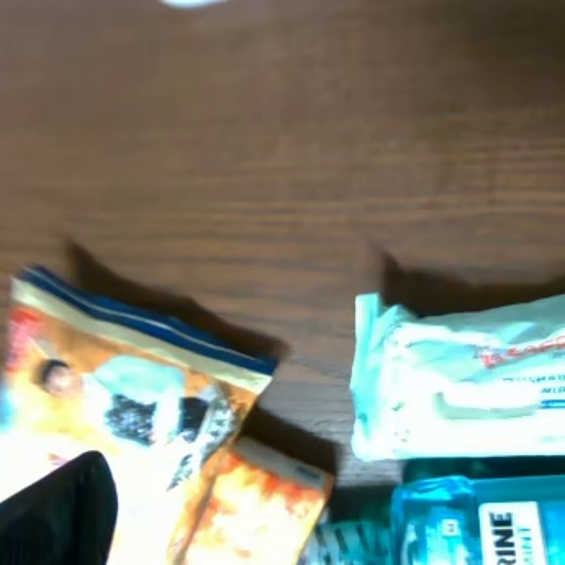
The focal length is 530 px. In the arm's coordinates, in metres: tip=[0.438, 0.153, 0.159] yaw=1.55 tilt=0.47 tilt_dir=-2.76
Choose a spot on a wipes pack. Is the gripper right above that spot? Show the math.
Wipes pack: pixel (487, 384)
Where the gripper would land: (416, 374)
Offset right in the image ≈ 0.029 m
Offset up in the image ≈ -0.003 m
Image right, in the arm's axes = (cos(yaw), sin(yaw)) = (cos(1.55), sin(1.55)) = (0.021, 1.000)
Image up, in the arm's axes = (-sin(yaw), cos(yaw)) = (-1.000, 0.021)
Move = offset right · image right + offset up · image up = 0.029 · (0.021, 1.000) + (-0.003) · (-1.000, 0.021) = (0.004, 0.029) m
Goal = tip + move = (0.438, 0.153) + (0.004, 0.029) = (0.442, 0.182) m
Length of the move = √(0.004² + 0.029²) = 0.029 m
Lined up (within 0.02 m)? 0.029 ≥ 0.02, so no
